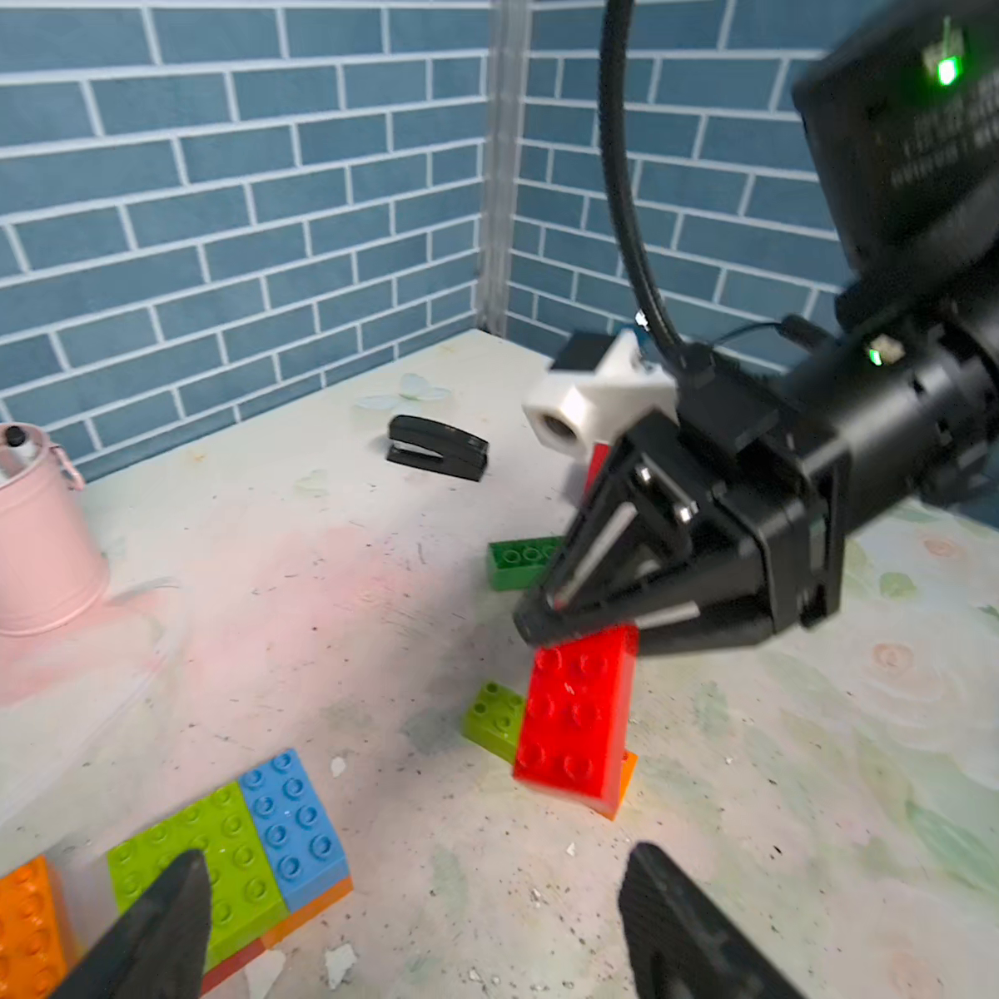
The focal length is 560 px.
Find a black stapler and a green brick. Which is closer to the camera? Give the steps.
Black stapler: pixel (431, 445), depth ≈ 53.2 cm
Green brick: pixel (520, 559), depth ≈ 42.5 cm
Comparison: 42.5 < 53.2
Closer: green brick
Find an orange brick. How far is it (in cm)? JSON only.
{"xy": [15, 934], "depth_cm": 23.9}
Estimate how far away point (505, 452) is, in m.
0.569
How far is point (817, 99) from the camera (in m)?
0.156
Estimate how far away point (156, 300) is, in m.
0.556
